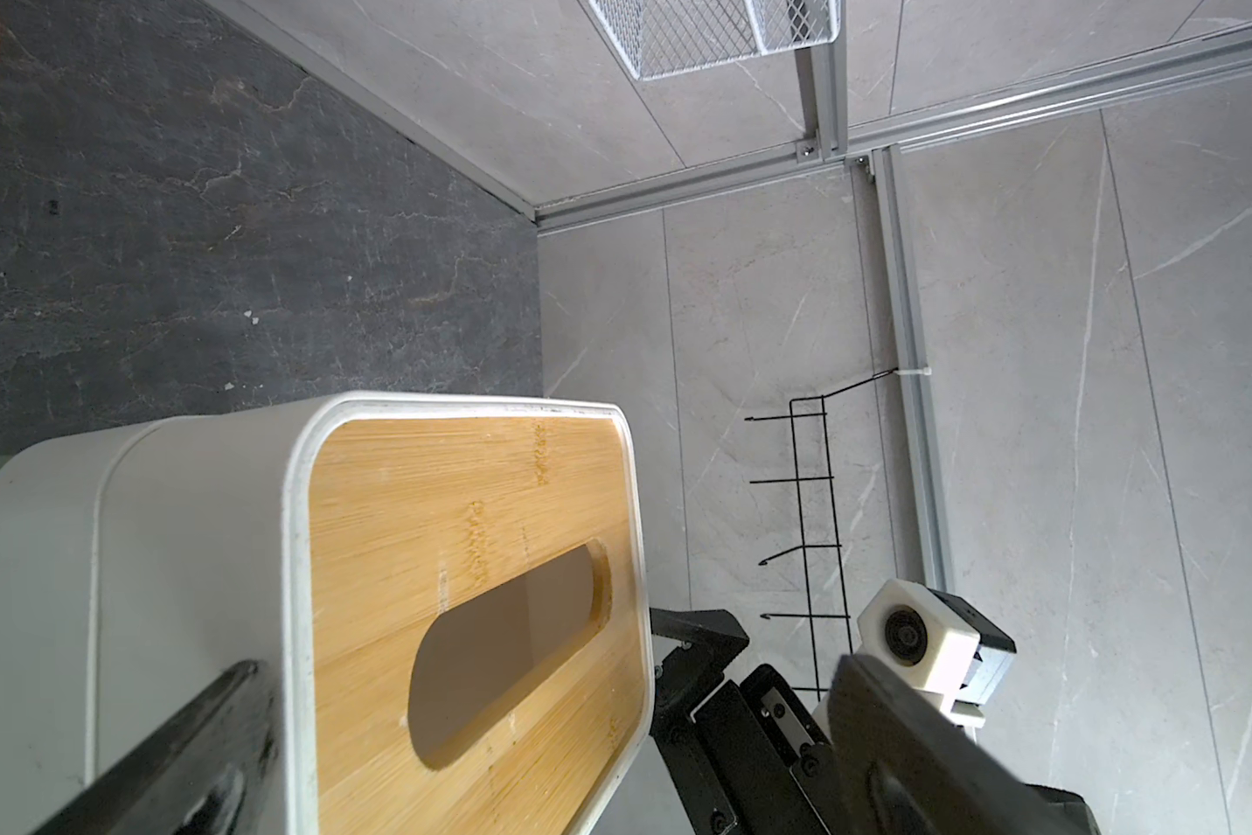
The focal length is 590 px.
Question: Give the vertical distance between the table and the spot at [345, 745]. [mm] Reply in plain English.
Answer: It's 308 mm up.

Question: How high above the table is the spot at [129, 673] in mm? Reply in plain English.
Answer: It's 263 mm up.

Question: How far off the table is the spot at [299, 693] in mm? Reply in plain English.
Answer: It's 309 mm up.

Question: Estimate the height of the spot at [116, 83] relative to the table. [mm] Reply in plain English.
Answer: It's 0 mm up.

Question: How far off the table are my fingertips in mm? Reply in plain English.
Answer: The tips are 348 mm up.

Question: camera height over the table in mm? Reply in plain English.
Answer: It's 394 mm up.

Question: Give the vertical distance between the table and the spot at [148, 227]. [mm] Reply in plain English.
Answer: It's 0 mm up.

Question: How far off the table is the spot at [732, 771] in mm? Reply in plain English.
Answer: Its height is 336 mm.

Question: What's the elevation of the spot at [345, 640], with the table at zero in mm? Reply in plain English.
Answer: Its height is 307 mm.

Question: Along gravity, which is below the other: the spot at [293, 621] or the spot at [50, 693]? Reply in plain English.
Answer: The spot at [50, 693] is lower.

